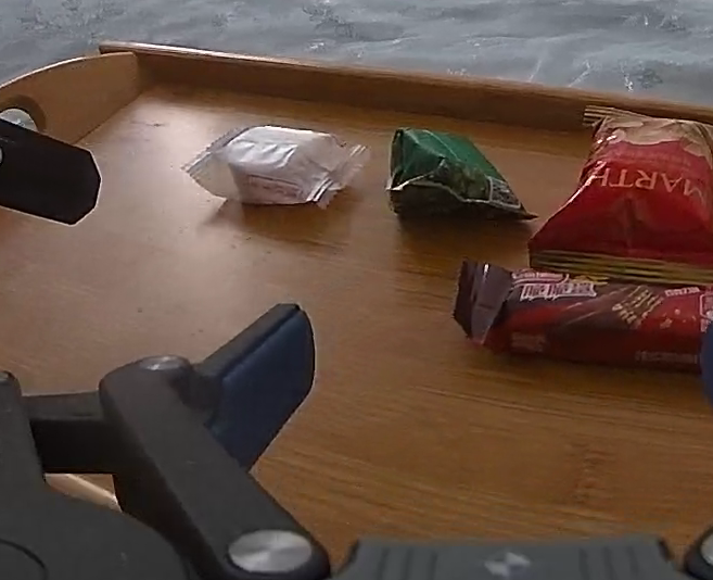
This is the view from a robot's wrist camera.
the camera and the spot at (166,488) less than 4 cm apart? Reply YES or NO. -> NO
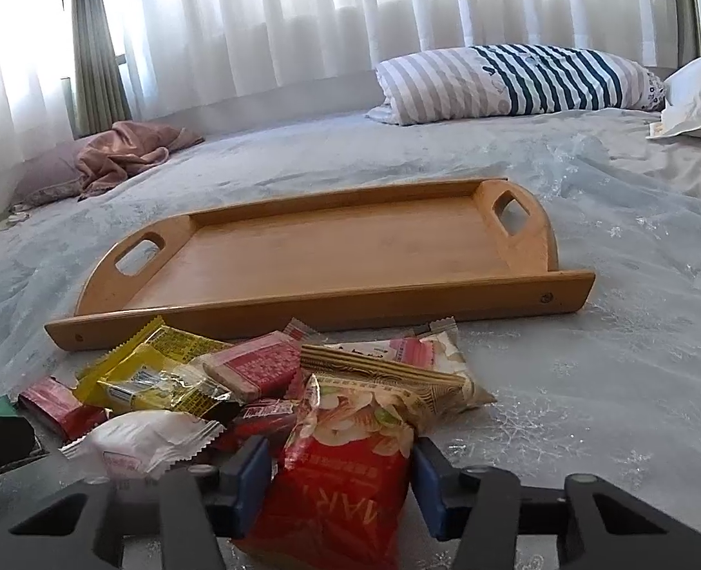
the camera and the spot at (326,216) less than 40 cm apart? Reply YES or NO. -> NO
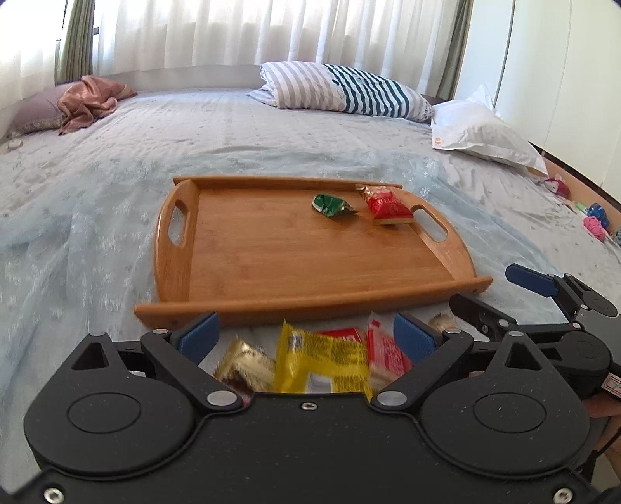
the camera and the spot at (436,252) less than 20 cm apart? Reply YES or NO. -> NO
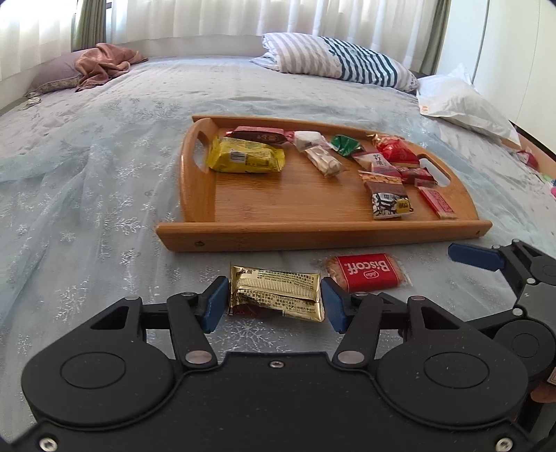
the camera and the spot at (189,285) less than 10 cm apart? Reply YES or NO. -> NO
